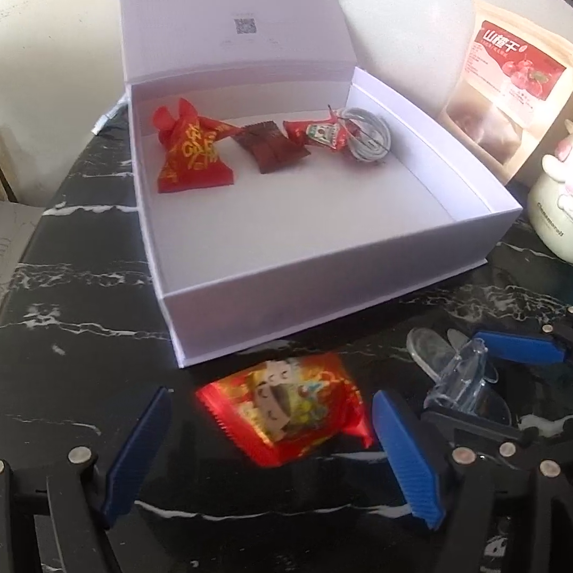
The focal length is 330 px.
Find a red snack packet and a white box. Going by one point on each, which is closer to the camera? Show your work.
Red snack packet: pixel (277, 410), depth ≈ 11.7 cm
White box: pixel (348, 211), depth ≈ 21.9 cm
Depths: 11.7 < 21.9
Closer: red snack packet
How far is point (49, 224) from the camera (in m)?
0.198
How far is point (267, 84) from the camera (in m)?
0.257
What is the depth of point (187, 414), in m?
0.142
